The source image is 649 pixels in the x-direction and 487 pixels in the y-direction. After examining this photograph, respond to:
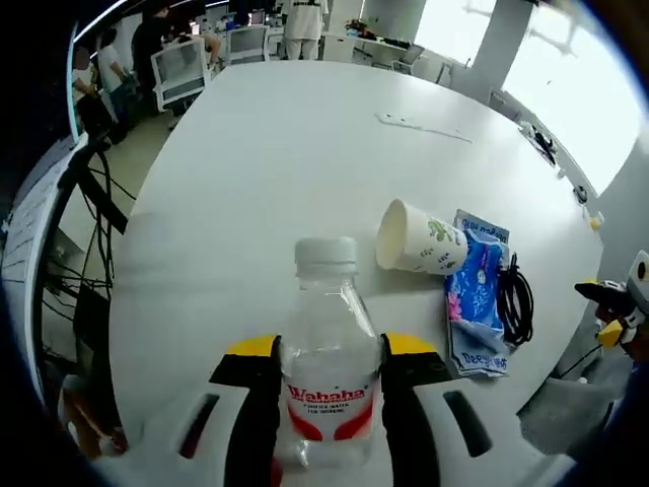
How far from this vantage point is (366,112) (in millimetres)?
406

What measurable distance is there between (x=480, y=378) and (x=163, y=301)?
359 millimetres

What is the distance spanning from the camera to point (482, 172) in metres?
0.36

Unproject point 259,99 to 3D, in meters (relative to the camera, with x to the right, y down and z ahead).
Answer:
(-0.165, -0.325, 0.392)

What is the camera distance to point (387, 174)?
11.83 inches

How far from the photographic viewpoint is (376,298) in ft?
0.67

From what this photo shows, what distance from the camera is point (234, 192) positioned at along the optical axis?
0.810 ft

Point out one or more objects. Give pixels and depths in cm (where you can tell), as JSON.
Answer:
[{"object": "blue printed plastic packet", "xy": [475, 295], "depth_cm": 19.7}, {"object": "coiled black cable", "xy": [515, 301]}, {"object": "thin white strip", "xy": [420, 127], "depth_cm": 41.2}, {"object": "round white table", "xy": [304, 141], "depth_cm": 31.5}]

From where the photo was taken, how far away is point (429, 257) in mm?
175

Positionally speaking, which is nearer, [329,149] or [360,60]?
[329,149]

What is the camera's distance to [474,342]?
168mm

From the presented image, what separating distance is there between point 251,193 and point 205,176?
0.285 ft

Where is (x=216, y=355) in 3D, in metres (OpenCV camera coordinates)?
(-0.104, 0.103, 0.154)

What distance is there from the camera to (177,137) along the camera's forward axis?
0.30 m

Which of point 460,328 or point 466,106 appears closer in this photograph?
point 460,328

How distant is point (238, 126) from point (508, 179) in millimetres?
632

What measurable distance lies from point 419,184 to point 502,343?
25.1 cm

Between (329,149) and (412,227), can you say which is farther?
(329,149)
